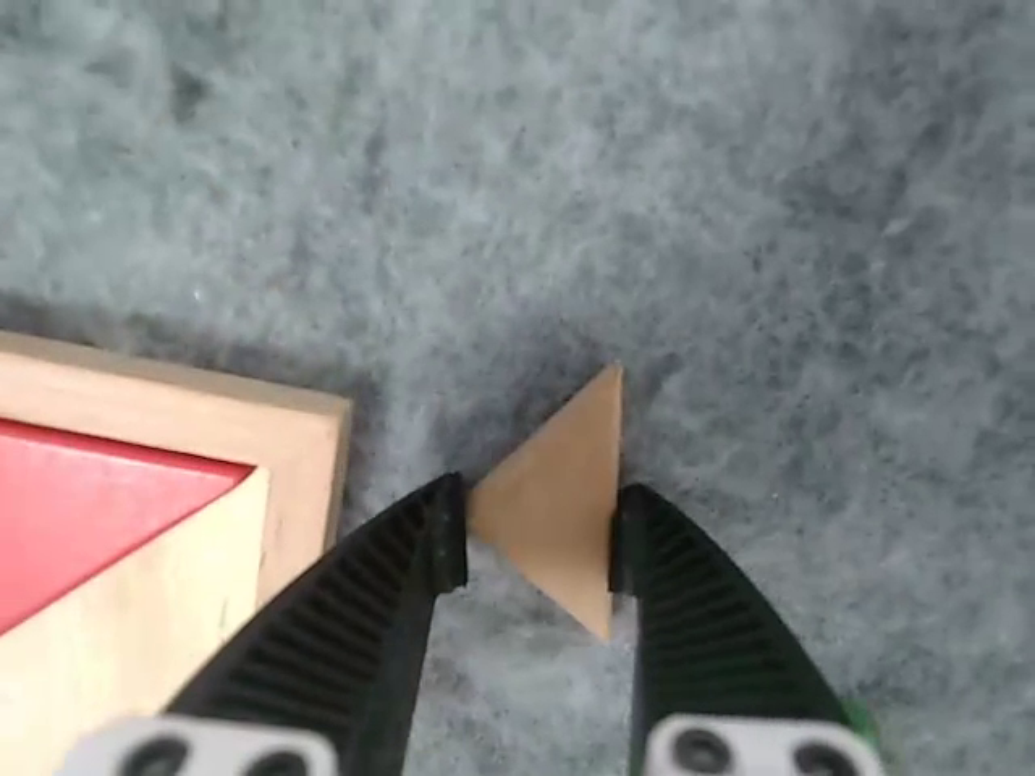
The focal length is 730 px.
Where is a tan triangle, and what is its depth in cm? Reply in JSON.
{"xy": [544, 505], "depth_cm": 11.3}
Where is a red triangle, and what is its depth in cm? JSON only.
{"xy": [84, 500], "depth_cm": 11.1}
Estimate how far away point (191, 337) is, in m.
0.115
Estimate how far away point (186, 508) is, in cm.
11.2
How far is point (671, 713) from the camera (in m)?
0.079
